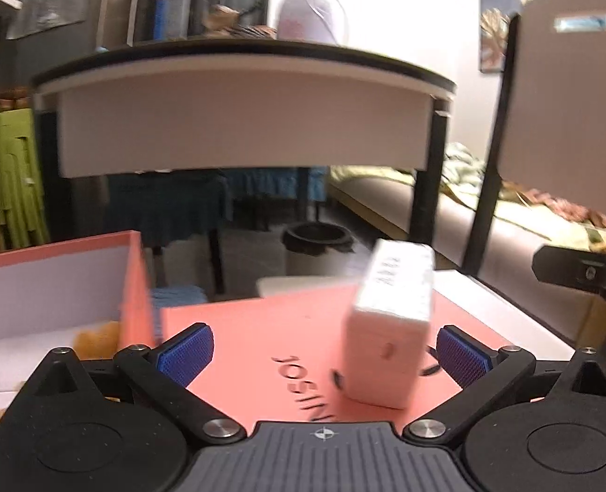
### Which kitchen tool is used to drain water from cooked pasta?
A colander

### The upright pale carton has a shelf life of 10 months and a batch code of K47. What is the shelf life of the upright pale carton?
The carton's shelf life is 10 months.

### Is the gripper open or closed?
The gripper is open, with its two fingers spread apart.

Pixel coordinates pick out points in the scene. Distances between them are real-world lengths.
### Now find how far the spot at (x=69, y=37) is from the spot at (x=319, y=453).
approx. 200.4 cm

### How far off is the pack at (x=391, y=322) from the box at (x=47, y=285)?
approx. 34.3 cm

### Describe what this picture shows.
A gripper with blue-padded fingers faces a small pale carton and a salmon-pink surface with dark lettering, beside an open pink-edged box in a furnished room.

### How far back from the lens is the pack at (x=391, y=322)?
approx. 19.5 cm

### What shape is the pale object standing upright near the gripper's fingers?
It is a rectangular block shape, like a small carton.

